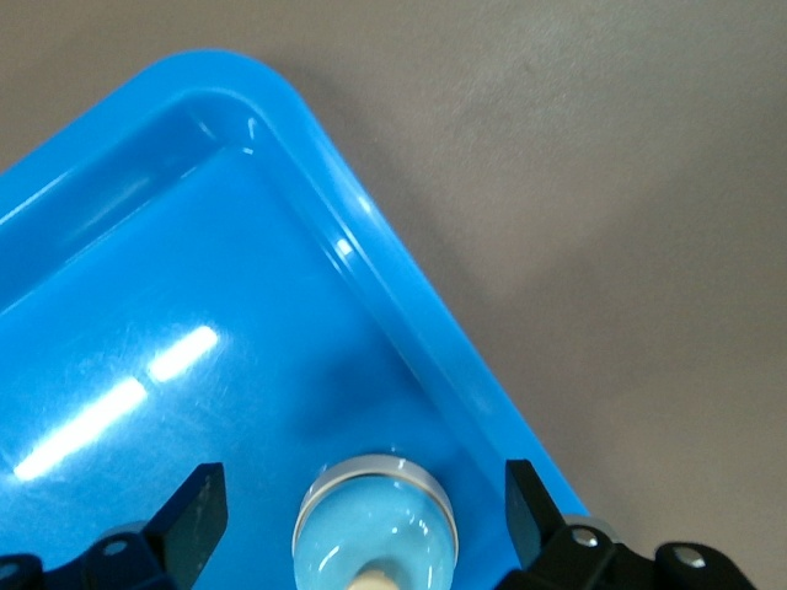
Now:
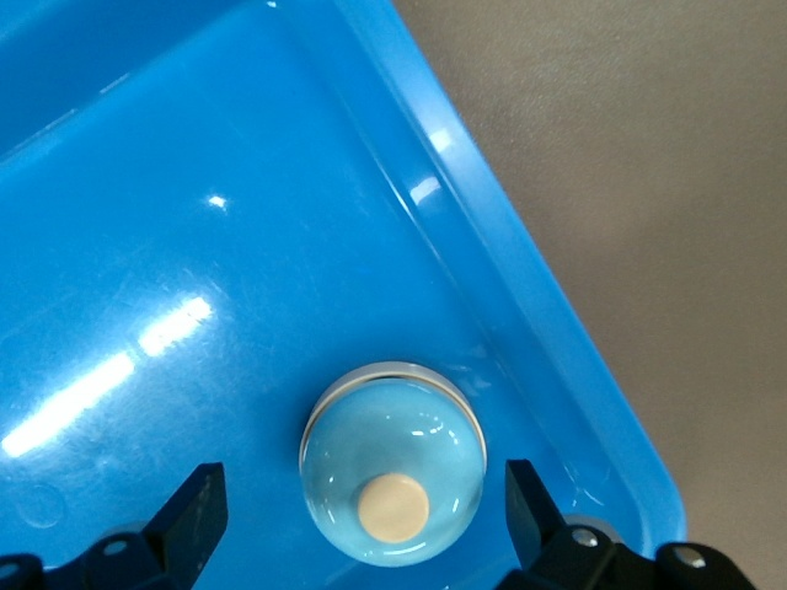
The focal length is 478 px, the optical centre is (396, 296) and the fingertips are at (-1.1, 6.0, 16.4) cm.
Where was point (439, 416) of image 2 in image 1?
[411, 509]
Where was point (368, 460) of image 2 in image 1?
[354, 556]
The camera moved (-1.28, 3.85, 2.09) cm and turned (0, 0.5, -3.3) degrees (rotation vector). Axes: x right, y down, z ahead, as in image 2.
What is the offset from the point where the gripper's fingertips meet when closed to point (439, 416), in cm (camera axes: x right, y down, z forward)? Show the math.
Match in image 1: (411, 509)
Lens distortion: small
With the camera's turn undone = (411, 509) rotated by (0, -0.5, 3.3) degrees = (395, 509)
Parallax in y = 509 - 416 = 93 px
Pixels from centre = 509 - 296 = 213 px
Depth = (focal length × move down - pixels from centre × move ahead) / parallax = (478 × 3.85 - 213 × 2.09) / 93 = (1840.3 - 445.17) / 93 = 1395.13 / 93 = 15.0 cm
Right of the camera = (x - centre x) × depth / focal length = (439 - 396) × 15.0 / 478 = 1.3 cm
Down from the camera = (y - centre y) × depth / focal length = (416 - 296) × 15.0 / 478 = 3.8 cm
Offset = (right, down, depth) - fingertips = (1.3, 3.8, 15.0) - (-1.1, 6.0, 16.4) = (2.4, -2.2, -1.4) cm
Between the fingers? no
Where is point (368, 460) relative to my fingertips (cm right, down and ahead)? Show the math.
Match in image 1: (354, 556)
Lens distortion: small
With the camera's turn undone = (354, 556) rotated by (0, -0.5, 3.3) degrees = (335, 553)
Parallax in y = 553 - 460 = 93 px
Pixels from centre = 553 - 296 = 257 px
Depth = (focal length × move down - pixels from centre × move ahead) / parallax = (478 × 3.85 - 257 × 2.09) / 93 = (1840.3 - 537.13) / 93 = 1303.17 / 93 = 14.0 cm
Right of the camera = (x - centre x) × depth / focal length = (368 - 396) × 14.0 / 478 = -0.8 cm
Down from the camera = (y - centre y) × depth / focal length = (460 - 296) × 14.0 / 478 = 4.8 cm
Offset = (right, down, depth) - fingertips = (-0.8, 4.8, 14.0) - (-1.1, 6.0, 16.4) = (0.3, -1.2, -2.4) cm
Between the fingers? maybe
